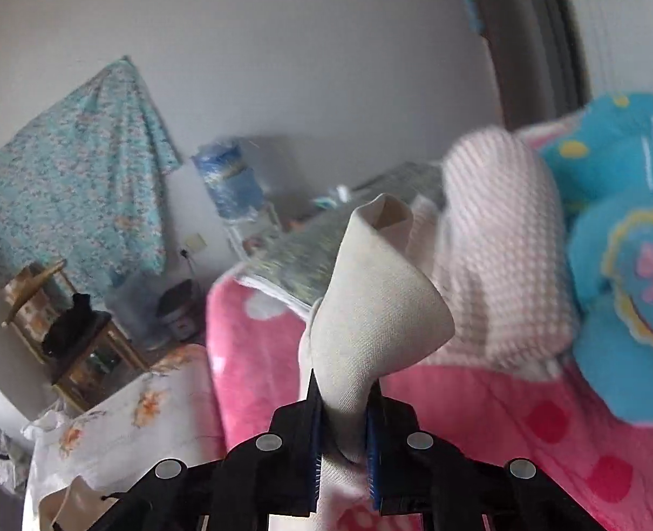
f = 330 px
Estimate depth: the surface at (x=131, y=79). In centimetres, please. about 130.4 centimetres
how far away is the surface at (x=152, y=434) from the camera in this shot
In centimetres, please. about 42.7 centimetres
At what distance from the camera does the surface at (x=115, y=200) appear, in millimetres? about 1480 millimetres
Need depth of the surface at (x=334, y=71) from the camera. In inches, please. about 67.4 inches
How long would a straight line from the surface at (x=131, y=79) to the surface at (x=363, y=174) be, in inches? about 58.2 inches
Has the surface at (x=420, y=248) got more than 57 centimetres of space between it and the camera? no
